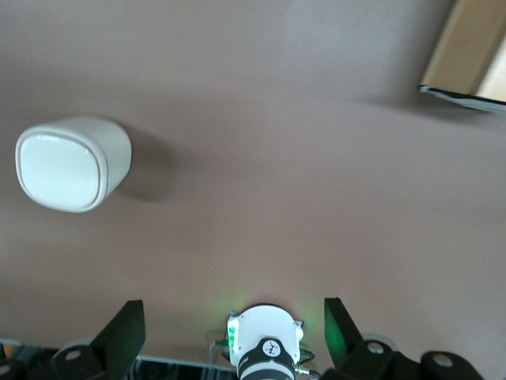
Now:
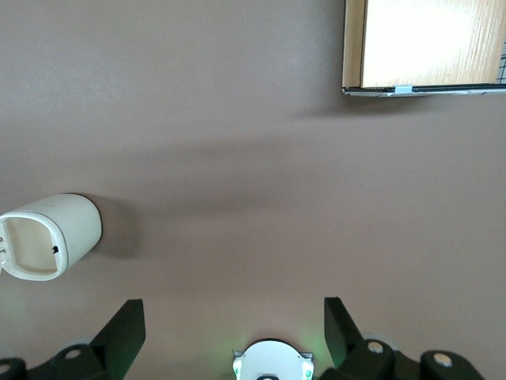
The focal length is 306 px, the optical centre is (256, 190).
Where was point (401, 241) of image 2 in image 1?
[415, 235]
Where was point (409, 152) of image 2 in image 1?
[452, 159]
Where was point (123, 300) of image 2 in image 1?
[129, 244]
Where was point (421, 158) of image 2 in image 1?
[459, 167]
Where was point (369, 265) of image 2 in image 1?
[382, 251]
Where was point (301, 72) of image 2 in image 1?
[387, 57]
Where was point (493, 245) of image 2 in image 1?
[485, 252]
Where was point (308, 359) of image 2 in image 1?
[299, 325]
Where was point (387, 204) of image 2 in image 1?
[416, 201]
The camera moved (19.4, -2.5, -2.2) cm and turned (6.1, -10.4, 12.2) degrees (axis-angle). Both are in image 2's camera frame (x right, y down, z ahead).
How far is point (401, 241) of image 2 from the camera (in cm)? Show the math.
Same point in image 1: (415, 235)
Lens distortion: small
Corrected for the turn = (415, 235) rotated by (-6.1, 10.4, -12.2) degrees = (508, 230)
Disparity in x = 508 - 401 = 107 px
Pixels from centre = 508 - 256 = 252 px
Depth = (focal length × move right - pixels from centre × move ahead) / disparity = (306 × 19.4 - 252 × (-2.2)) / 107 = (5936.4 - (-554.4)) / 107 = 6490.8 / 107 = 60.7 cm
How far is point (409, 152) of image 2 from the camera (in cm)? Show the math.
Same point in image 1: (452, 159)
Lens distortion: small
Corrected for the turn = (452, 159) rotated by (-6.1, 10.4, -12.2) degrees = (528, 137)
Disparity in x = 528 - 409 = 119 px
Pixels from centre = 528 - 256 = 272 px
Depth = (focal length × move right - pixels from centre × move ahead) / disparity = (306 × 19.4 - 272 × (-2.2)) / 119 = (5936.4 - (-598.4)) / 119 = 6534.8 / 119 = 54.9 cm
